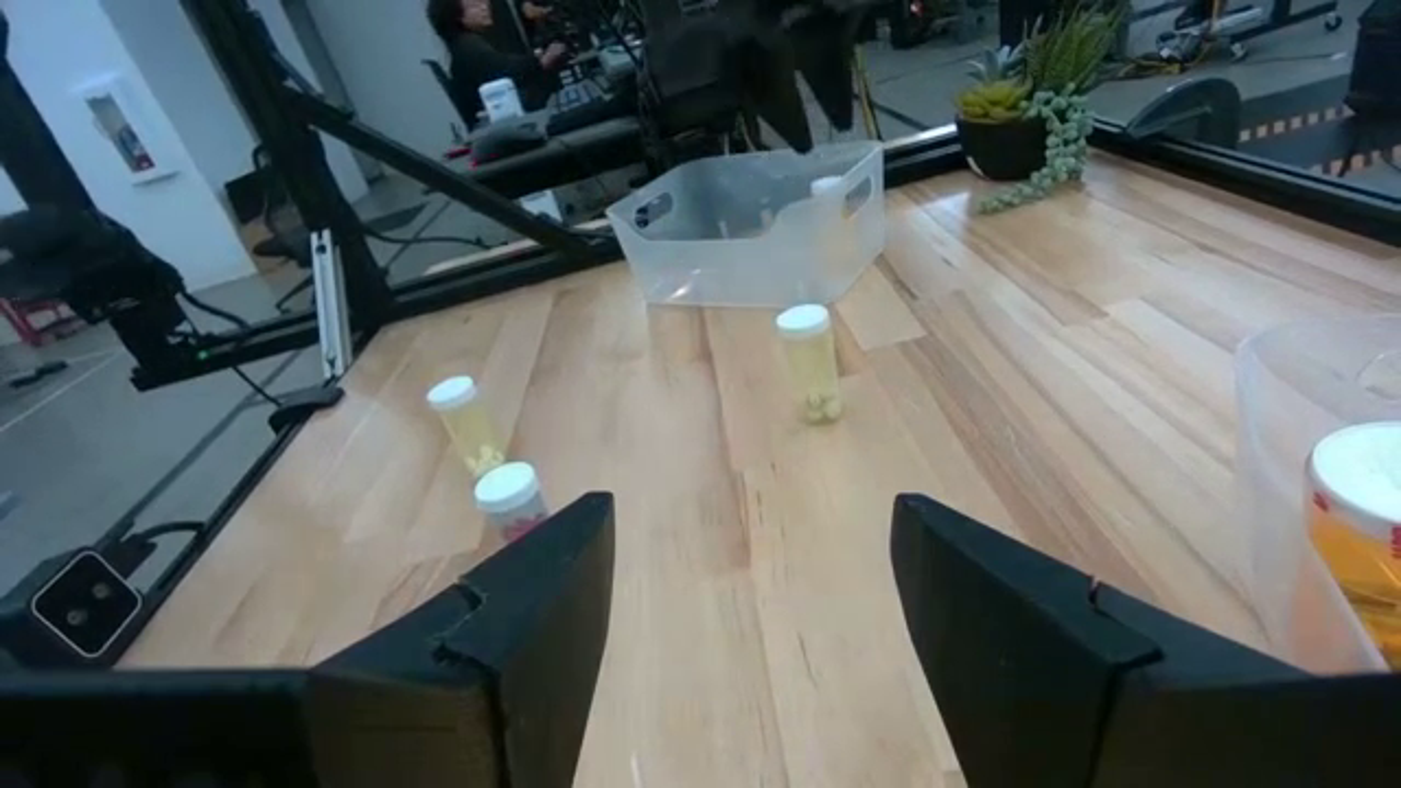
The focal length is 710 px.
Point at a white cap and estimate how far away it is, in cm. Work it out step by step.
Location: (508, 484)
Opposite edges: (476, 503), (535, 473)
Span in pixels = √((535 − 476)² + (503 − 473)²) = 66 px
Actual span ≈ 2.6 cm
Depth = focal length × actual span / span in pixels = 710 × 2.6 / 66 = 28.0 cm
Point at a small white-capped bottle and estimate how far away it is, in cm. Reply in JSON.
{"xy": [804, 325], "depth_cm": 35.6}
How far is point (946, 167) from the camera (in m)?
0.696
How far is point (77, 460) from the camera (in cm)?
307.1
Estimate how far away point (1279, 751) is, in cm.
4.5
